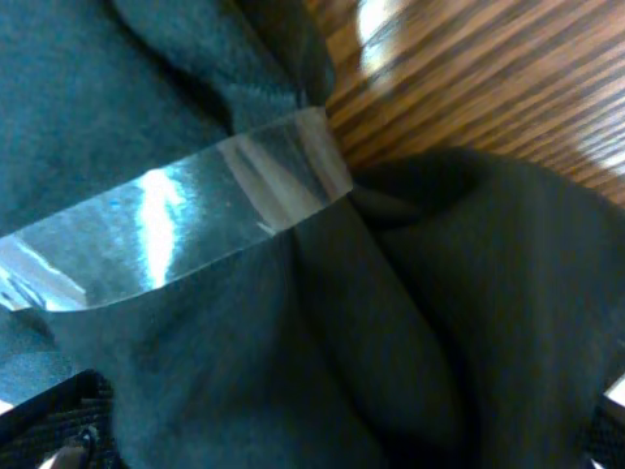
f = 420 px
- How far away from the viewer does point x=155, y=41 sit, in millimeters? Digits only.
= 70
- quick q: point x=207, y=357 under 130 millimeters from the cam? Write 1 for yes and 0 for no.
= 1
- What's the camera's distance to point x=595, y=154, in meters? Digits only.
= 0.08
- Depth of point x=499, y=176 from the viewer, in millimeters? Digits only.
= 81
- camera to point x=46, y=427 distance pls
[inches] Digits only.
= 3
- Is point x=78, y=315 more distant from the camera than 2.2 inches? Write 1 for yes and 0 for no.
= 1
